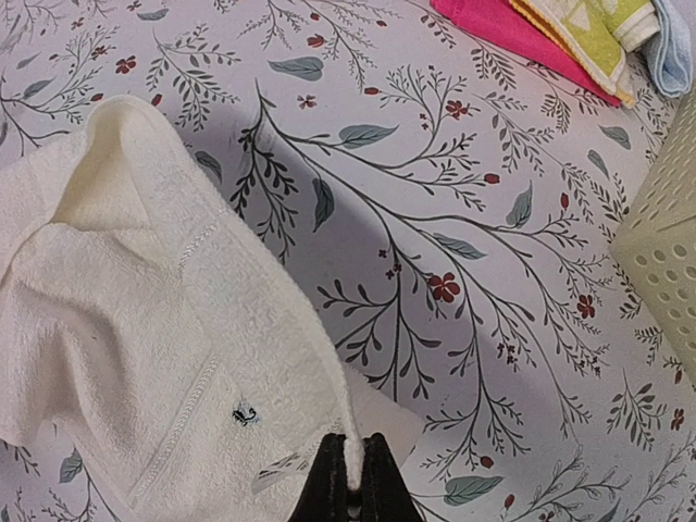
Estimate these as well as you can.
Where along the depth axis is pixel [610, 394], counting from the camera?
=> 0.172 meters
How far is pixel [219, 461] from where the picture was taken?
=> 0.145 meters
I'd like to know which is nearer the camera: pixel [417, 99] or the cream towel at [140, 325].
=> the cream towel at [140, 325]
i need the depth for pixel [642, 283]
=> 0.175 meters
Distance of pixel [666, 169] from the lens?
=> 0.176 meters
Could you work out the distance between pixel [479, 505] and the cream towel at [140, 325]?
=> 0.193 meters
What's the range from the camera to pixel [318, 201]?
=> 0.182 meters
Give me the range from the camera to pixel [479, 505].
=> 0.156 meters
